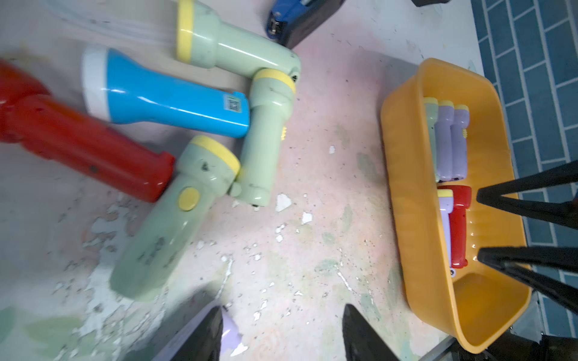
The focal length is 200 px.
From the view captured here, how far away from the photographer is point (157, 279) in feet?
0.462

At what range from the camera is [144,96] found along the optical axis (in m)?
0.147

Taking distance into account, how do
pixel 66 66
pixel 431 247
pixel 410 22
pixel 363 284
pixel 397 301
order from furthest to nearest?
pixel 410 22 > pixel 397 301 > pixel 363 284 > pixel 431 247 > pixel 66 66

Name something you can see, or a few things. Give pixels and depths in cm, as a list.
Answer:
- blue flashlight [169,103]: 15.7 cm
- loose red flashlight [81,137]: 13.0 cm

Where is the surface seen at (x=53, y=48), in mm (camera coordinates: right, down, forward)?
(-174, -104, 155)

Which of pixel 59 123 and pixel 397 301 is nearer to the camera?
pixel 59 123

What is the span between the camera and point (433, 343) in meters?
0.322

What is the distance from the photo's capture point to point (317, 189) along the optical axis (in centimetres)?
25.0

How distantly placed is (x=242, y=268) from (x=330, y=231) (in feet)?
0.377

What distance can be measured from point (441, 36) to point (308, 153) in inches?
17.50

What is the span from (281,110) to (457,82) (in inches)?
12.36

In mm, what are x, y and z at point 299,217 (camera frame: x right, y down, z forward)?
(20, 27, 236)

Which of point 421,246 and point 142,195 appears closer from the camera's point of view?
point 142,195

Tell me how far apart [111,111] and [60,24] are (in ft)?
0.295

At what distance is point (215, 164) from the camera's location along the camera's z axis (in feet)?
0.513

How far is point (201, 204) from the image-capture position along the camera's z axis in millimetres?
157

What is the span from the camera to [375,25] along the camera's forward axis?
33.2 centimetres

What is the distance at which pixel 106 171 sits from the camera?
136 millimetres
